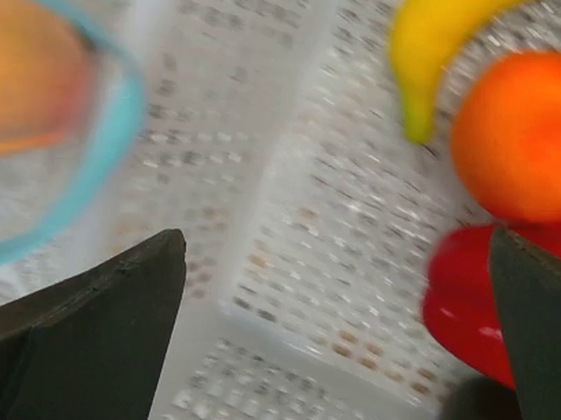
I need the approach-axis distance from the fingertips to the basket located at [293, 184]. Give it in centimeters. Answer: 10.4 cm
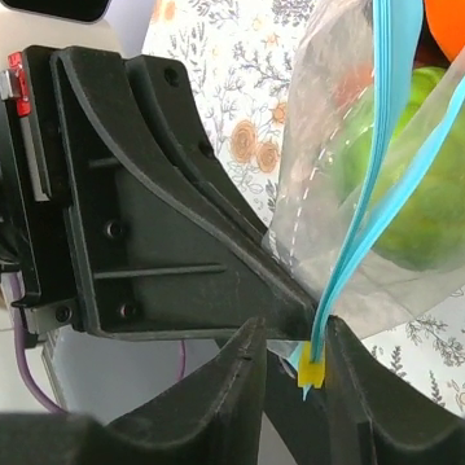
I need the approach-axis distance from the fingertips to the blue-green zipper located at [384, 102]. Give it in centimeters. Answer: 2.0 cm
